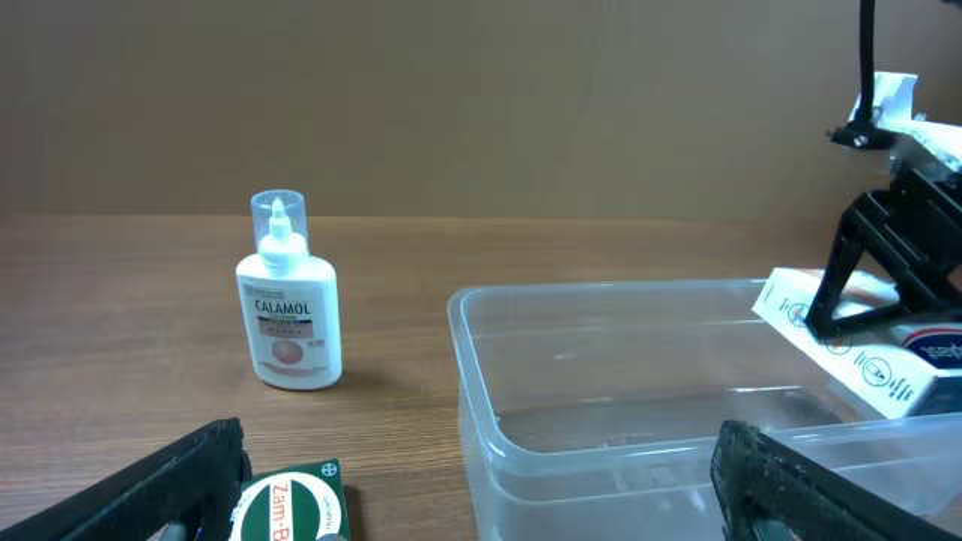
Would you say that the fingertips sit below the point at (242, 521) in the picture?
nope
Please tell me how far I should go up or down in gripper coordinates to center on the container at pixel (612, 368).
down by 14.3 cm
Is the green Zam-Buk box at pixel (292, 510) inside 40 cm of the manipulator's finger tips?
yep
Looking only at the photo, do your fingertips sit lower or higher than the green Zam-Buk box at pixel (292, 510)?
higher
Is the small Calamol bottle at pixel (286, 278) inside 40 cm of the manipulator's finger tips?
yep
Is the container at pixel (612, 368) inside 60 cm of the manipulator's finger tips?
yep
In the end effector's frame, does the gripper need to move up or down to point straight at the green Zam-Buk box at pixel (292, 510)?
down
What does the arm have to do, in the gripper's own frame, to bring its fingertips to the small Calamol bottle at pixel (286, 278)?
left by 11.8 cm, then down by 6.1 cm, then forward by 19.1 cm
